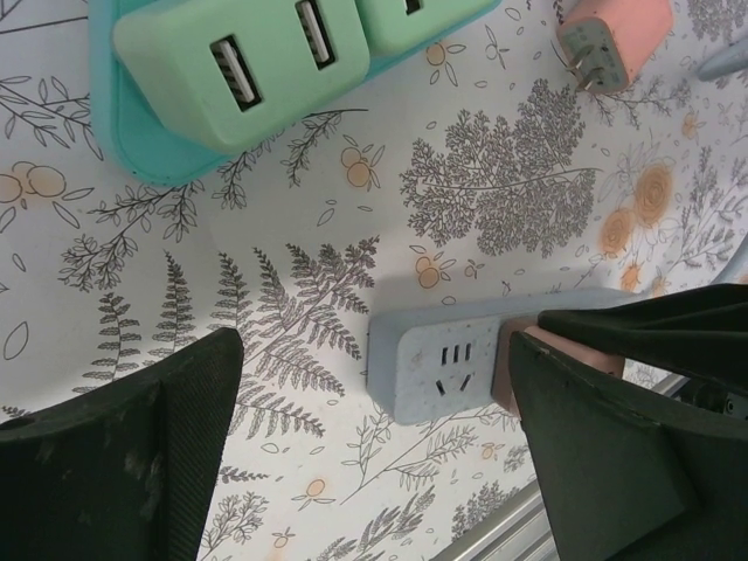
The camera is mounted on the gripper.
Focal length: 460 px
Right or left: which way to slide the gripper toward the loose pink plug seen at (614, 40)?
right

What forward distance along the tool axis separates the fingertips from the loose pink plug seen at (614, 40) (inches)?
5.3 in

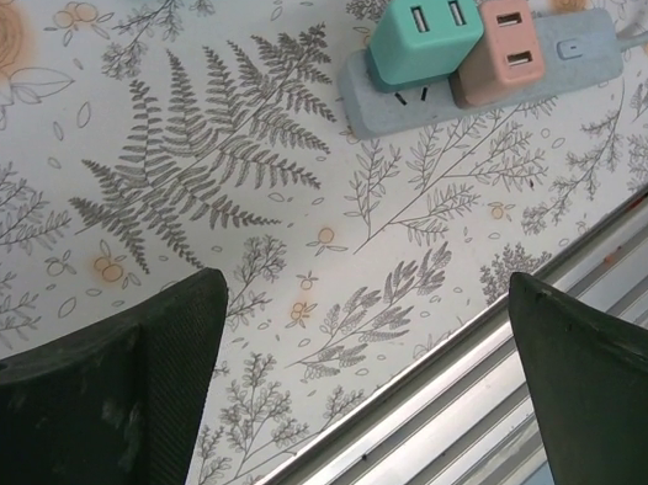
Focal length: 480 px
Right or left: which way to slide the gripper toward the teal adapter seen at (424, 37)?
right

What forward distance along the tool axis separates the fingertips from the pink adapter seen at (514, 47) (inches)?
4.6 in

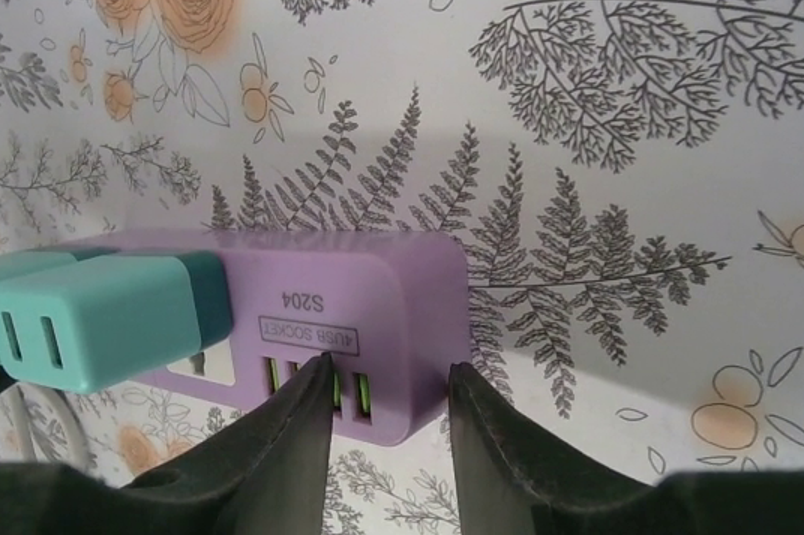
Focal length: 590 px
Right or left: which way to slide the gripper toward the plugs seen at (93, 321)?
left

